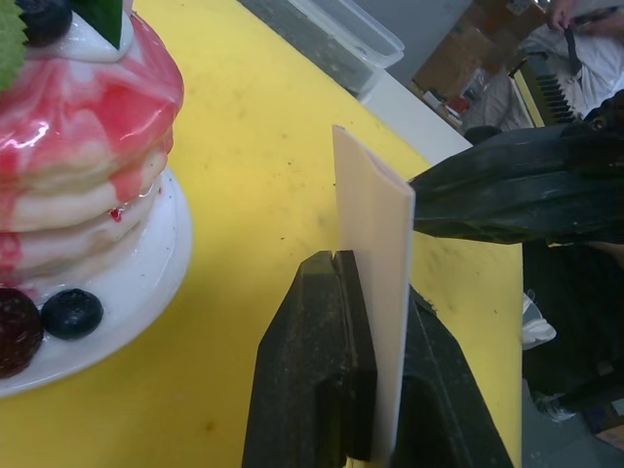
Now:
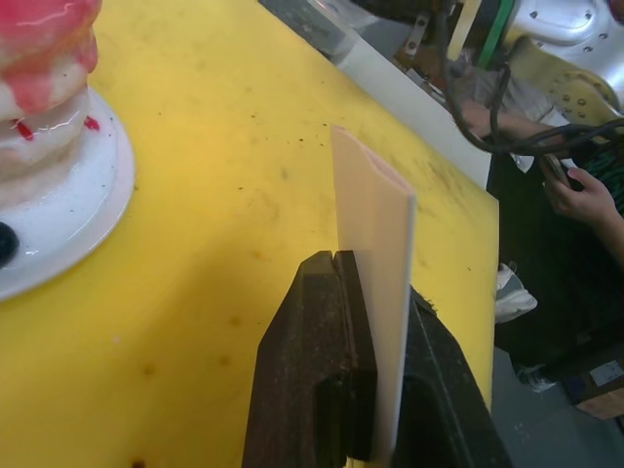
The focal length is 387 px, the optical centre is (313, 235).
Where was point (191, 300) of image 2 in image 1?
[244, 355]
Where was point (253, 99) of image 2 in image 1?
[289, 146]
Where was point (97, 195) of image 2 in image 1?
[163, 257]
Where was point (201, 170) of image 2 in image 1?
[246, 222]
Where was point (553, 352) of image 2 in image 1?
[572, 381]
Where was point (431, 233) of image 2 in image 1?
[456, 276]
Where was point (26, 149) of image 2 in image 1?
[116, 229]
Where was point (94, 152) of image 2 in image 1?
[158, 216]
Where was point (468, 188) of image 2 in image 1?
hidden
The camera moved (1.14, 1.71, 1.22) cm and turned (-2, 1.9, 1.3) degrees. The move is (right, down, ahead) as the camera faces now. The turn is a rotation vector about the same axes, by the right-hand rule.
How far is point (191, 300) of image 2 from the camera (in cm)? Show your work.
Match in image 1: (244, 355)
Lens distortion: small
Corrected for the turn = (244, 355) rotated by (2, -1.9, -1.3) degrees = (234, 343)
Disparity in x = 234 − 191 = 43 px
Pixels from centre = 234 − 313 = -79 px
Depth = (focal length × move right − pixels from centre × move ahead) / disparity = (387 × 1.14 − (-79) × 1.22) / 43 = (441.18 − (-96.38)) / 43 = 537.56 / 43 = 12.5 cm
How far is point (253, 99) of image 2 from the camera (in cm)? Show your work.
Match in image 1: (289, 146)
Lens distortion: small
Corrected for the turn = (289, 146) rotated by (2, -1.9, -1.3) degrees = (274, 132)
Disparity in y = 132 − 99 = 33 px
Pixels from centre = 132 − 235 = -103 px
Depth = (focal length × move down − pixels from centre × move ahead) / disparity = (387 × 1.71 − (-103) × 1.22) / 33 = (661.77 − (-125.66)) / 33 = 787.43 / 33 = 23.9 cm
